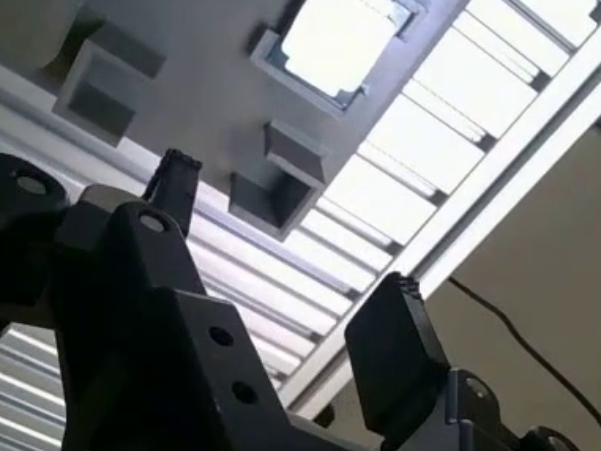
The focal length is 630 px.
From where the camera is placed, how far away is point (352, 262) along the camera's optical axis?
1.236ft

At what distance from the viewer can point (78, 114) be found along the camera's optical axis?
27.9cm

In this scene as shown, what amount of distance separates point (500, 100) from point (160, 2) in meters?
0.18

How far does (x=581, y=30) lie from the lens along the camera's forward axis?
0.32 meters

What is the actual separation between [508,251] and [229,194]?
3.618 ft

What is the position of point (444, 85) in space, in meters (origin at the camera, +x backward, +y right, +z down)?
(-0.329, 0.073, -0.071)

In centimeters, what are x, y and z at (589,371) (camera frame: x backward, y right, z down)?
(-149.0, 68.2, 34.7)

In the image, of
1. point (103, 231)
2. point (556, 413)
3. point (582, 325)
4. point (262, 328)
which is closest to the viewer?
point (103, 231)

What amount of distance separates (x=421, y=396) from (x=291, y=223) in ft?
0.63

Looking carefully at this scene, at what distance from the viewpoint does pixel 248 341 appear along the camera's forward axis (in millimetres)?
85

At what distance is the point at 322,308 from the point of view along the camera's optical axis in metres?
0.39

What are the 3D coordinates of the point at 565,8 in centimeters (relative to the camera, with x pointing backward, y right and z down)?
(-31.5, 12.8, -10.5)

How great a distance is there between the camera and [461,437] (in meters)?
0.10

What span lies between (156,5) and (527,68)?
18.7cm

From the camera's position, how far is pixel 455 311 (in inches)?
55.25

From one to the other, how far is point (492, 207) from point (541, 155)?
0.124ft

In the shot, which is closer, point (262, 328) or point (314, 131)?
point (314, 131)

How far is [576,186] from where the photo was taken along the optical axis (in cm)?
125.4

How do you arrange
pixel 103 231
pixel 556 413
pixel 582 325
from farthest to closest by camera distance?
pixel 556 413 > pixel 582 325 > pixel 103 231

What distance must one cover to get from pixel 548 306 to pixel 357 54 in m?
1.24

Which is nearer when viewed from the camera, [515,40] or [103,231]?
[103,231]

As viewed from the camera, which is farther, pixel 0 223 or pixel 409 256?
pixel 409 256

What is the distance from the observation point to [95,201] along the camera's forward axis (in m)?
0.11
